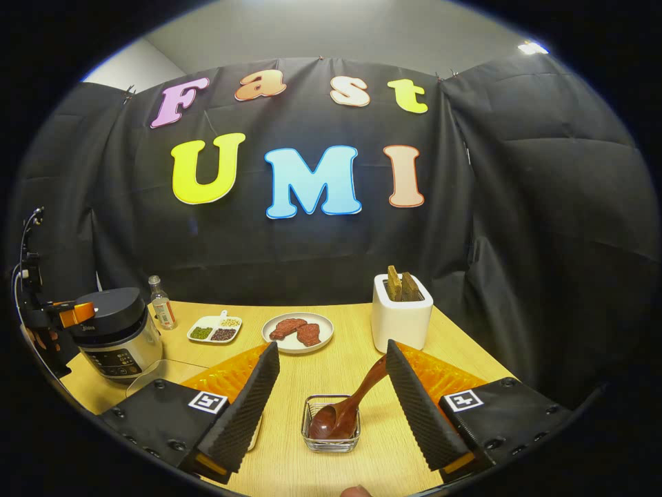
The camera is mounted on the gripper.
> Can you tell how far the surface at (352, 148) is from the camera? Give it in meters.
Approx. 0.817 meters.
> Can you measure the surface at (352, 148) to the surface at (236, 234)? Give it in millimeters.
Approx. 613 millimeters.
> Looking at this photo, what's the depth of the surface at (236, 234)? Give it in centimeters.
Approx. 80.1 centimeters.
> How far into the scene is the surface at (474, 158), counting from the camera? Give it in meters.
Approx. 0.775 meters.
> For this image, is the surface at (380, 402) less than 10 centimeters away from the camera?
No.
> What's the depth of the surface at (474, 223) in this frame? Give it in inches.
Approx. 33.3 inches.
